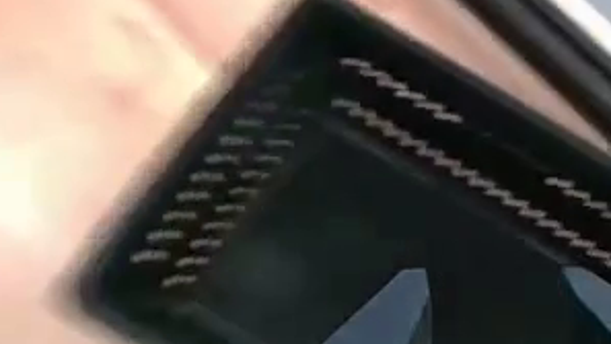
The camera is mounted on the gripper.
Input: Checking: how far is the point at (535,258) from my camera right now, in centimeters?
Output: 23.8
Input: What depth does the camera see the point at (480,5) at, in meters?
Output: 0.271
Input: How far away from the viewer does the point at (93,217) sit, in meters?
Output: 0.250
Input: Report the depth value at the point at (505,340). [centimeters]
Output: 22.9
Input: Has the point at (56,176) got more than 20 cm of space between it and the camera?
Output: Yep
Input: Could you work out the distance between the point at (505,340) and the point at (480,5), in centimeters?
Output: 13.6
